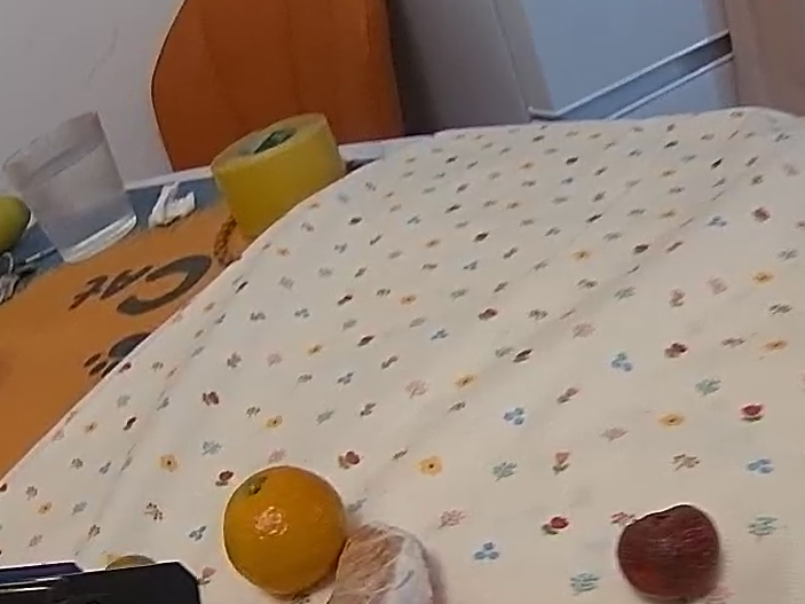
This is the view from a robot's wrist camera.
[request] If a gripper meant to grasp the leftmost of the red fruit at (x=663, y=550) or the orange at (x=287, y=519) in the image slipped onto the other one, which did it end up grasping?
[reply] the red fruit
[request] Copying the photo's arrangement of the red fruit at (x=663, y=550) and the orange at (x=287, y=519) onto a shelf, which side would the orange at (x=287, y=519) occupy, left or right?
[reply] left
